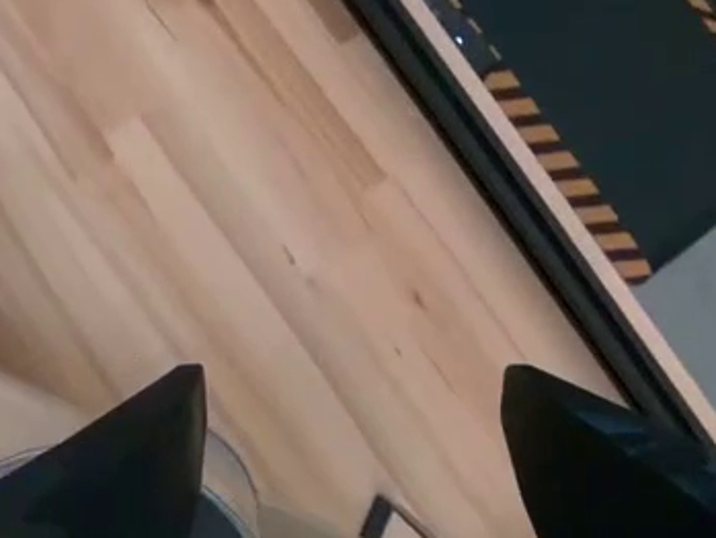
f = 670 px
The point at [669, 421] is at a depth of 388 millimeters.
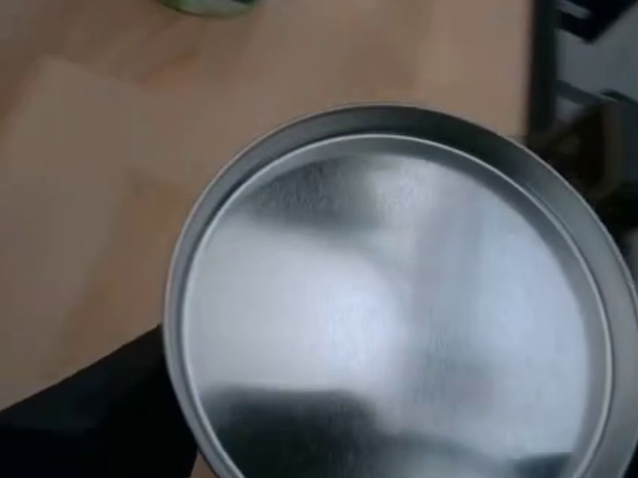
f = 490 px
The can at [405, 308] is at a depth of 80 millimeters.
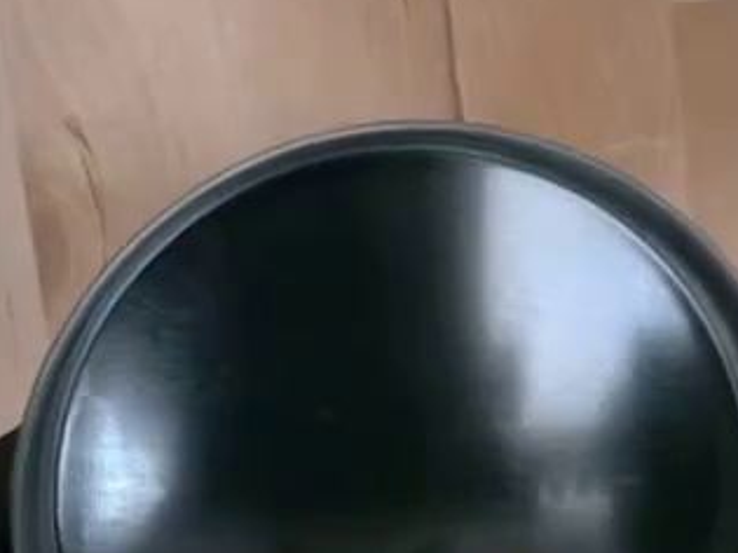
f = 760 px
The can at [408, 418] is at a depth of 65 millimeters.
